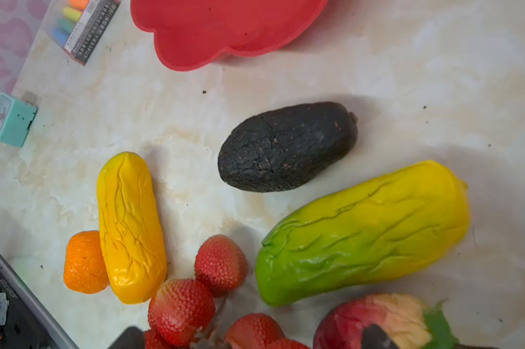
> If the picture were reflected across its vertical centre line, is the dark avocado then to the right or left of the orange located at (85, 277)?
Left
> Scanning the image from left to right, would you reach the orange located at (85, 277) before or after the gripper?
Before
